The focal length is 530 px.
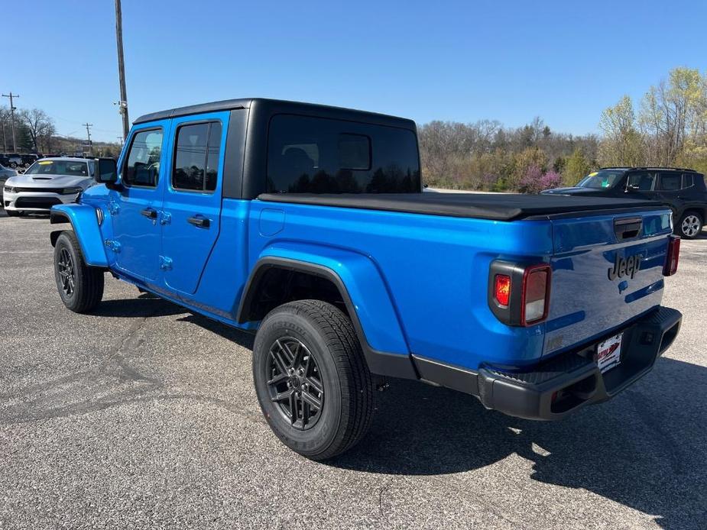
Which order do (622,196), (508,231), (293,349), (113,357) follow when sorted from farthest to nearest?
(622,196) > (113,357) > (293,349) > (508,231)

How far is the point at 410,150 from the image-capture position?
4.46 metres

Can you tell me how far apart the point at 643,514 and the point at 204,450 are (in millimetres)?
2220

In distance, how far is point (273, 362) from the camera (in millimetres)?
3035

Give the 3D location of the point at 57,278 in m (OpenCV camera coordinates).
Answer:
(-3.17, 0.14, 5.67)

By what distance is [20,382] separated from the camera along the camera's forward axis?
3748mm

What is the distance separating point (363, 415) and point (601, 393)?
1.11 meters

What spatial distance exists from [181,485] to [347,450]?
834 mm

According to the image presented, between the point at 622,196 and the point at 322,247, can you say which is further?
the point at 622,196

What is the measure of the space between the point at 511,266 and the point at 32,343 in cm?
428

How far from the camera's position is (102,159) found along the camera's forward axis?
15.2 feet

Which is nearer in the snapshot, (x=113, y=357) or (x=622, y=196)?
(x=113, y=357)

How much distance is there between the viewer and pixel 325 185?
3.75m

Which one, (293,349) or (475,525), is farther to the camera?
(293,349)

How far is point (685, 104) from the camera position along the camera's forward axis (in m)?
27.1

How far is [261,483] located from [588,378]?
5.35 ft

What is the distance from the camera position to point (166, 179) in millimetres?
3943

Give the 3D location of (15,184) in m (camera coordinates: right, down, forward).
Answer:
(-8.56, -2.04, 13.39)

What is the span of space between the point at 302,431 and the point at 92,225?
11.1ft

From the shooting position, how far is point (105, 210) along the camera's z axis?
4875 mm

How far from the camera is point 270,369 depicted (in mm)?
3057

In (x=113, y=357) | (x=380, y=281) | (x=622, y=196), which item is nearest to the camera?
(x=380, y=281)

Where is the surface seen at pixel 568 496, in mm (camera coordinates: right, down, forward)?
(1051, 1131, 2586)
